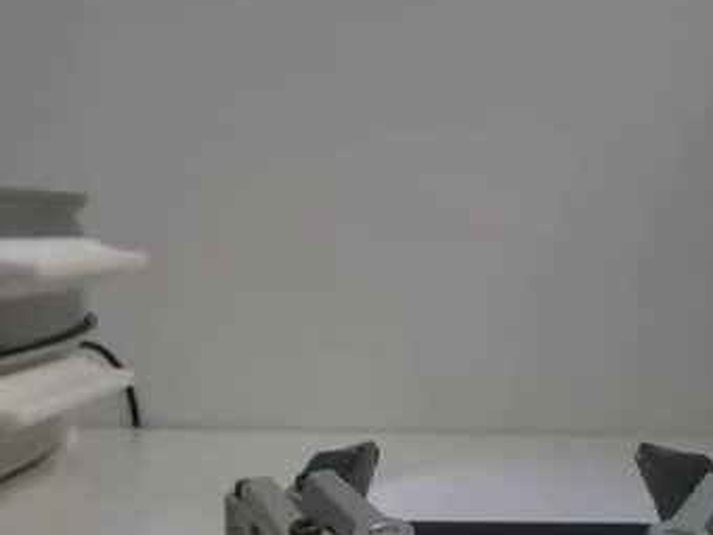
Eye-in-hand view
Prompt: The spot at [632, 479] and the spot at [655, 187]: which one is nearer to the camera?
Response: spot at [632, 479]

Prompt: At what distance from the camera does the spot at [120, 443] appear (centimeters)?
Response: 66.8

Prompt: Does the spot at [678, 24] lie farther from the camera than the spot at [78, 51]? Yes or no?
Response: no

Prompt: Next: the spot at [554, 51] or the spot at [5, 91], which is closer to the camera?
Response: spot at [554, 51]

